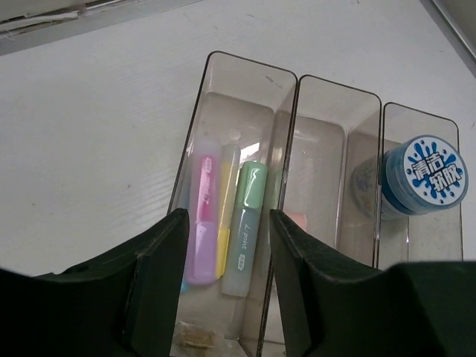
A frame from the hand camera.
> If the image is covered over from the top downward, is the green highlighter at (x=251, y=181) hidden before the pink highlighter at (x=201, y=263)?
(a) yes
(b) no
(a)
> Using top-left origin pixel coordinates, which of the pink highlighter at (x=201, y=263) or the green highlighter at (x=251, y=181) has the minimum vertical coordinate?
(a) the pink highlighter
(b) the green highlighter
(b)
